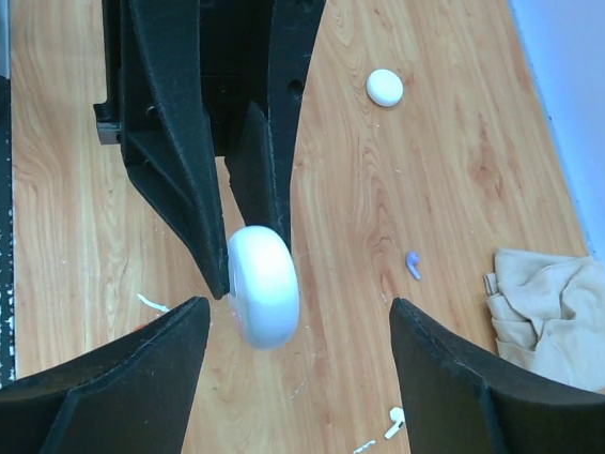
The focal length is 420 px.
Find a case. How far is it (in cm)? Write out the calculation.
Pixel: (263, 285)
Edges: (261, 226), (266, 349)
Apparent size = √((266 − 261)² + (349 − 226)²) = 123 px
Physical size ≈ 4.9 cm
Depth = focal length × physical size / apparent size = 420 × 4.9 / 123 = 16.7 cm
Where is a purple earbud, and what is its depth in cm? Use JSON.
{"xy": [413, 265], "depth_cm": 49.0}
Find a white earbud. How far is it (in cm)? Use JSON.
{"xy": [394, 421], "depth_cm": 43.0}
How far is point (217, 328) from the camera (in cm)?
39.9
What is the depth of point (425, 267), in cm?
49.9
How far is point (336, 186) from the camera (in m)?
0.486
